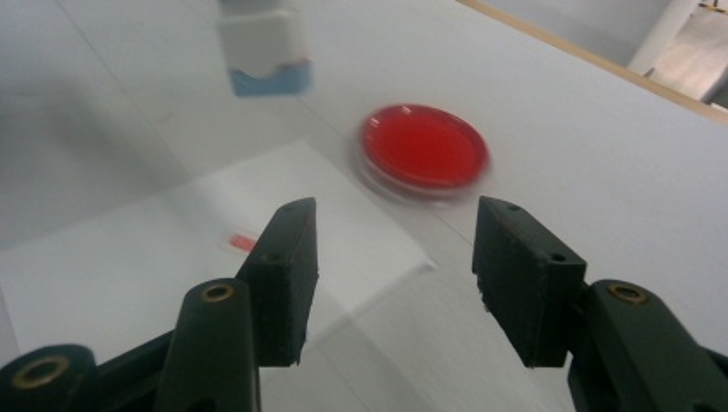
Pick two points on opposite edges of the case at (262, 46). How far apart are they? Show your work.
Physical size ≈ 2.6 cm
Edge pixels: (221, 49), (305, 44)
Size in pixels = sqrt((305 - 221)^2 + (49 - 44)^2) = 84 px
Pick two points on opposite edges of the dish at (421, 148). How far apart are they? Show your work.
Physical size ≈ 7.3 cm
Edge pixels: (363, 127), (484, 171)
Size in pixels = sqrt((484 - 363)^2 + (171 - 127)^2) = 129 px
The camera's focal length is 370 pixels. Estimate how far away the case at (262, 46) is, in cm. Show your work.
Distance = focal length * physical size / size in pixels = 370 * 2.6 / 84 = 11.5 cm
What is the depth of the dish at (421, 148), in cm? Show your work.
Distance = focal length * physical size / size in pixels = 370 * 7.3 / 129 = 20.9 cm
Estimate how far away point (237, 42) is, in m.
0.114
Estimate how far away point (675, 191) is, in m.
0.242
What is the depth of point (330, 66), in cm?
29.4
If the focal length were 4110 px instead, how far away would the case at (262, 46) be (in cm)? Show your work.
Distance = focal length * physical size / size in pixels = 4110 * 2.6 / 84 = 127.2 cm
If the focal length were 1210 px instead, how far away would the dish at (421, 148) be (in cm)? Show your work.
Distance = focal length * physical size / size in pixels = 1210 * 7.3 / 129 = 68.5 cm
